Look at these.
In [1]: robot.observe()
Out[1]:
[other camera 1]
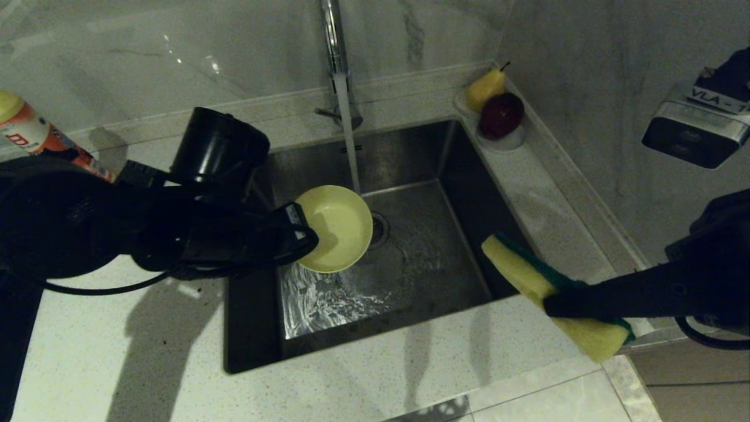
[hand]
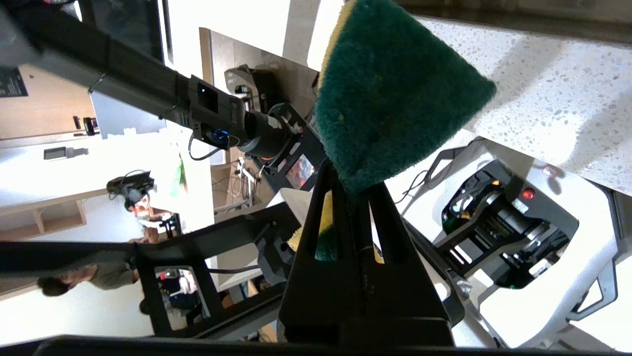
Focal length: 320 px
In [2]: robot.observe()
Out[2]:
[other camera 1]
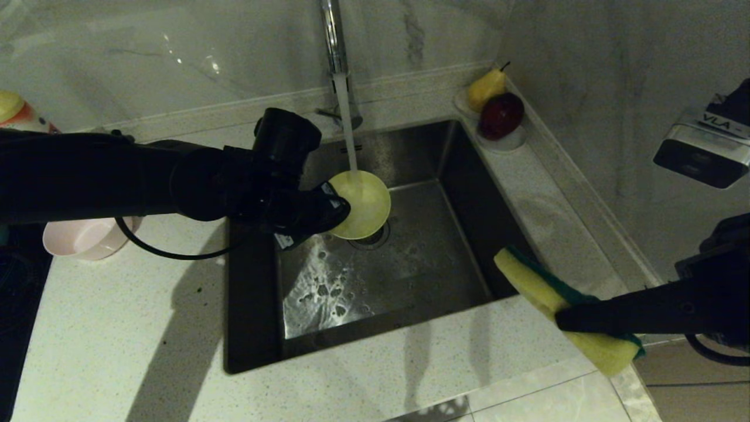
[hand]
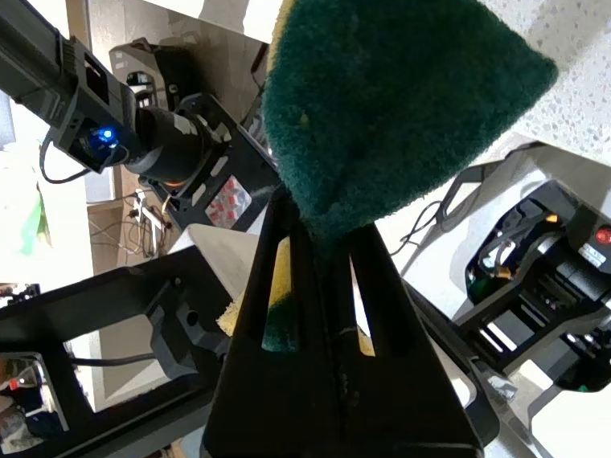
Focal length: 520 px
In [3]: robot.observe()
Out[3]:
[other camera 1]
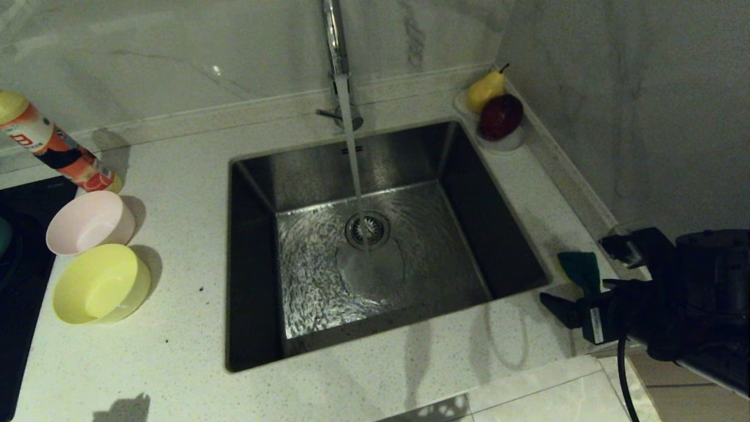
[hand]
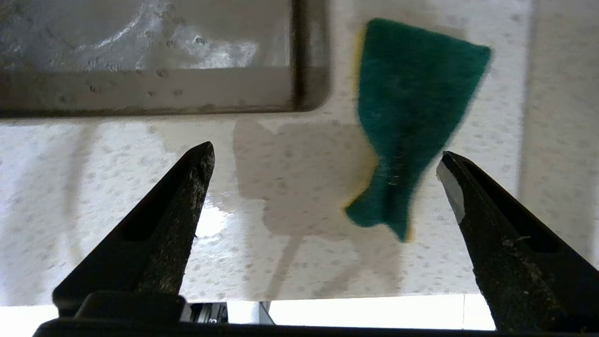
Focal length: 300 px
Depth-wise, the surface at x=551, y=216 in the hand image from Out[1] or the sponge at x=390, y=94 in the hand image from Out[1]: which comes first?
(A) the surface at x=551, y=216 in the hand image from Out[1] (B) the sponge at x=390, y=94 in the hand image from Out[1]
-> B
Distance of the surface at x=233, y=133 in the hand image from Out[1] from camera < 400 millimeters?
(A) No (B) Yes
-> A
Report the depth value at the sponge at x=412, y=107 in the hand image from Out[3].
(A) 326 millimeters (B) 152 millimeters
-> B
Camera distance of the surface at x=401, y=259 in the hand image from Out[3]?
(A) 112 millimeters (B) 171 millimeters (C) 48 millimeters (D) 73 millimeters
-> B
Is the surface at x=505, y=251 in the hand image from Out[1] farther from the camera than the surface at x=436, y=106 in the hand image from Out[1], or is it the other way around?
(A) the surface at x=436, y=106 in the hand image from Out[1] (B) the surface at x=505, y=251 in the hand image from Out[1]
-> B
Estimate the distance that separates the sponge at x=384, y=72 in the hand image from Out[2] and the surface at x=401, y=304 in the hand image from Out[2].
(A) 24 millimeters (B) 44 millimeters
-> B
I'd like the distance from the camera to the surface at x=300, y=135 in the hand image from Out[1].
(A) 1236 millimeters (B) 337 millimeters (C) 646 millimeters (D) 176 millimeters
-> C
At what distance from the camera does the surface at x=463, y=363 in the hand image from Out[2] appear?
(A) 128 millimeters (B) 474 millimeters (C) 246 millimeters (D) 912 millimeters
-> B
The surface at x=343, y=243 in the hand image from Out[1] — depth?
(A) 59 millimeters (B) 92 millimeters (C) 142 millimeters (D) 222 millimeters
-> B
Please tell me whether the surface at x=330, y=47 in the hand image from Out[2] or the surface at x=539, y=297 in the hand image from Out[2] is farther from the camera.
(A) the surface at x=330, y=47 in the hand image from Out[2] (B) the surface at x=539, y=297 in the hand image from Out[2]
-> B
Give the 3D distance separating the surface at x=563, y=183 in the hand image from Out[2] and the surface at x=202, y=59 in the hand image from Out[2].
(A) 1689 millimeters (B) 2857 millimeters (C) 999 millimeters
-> A
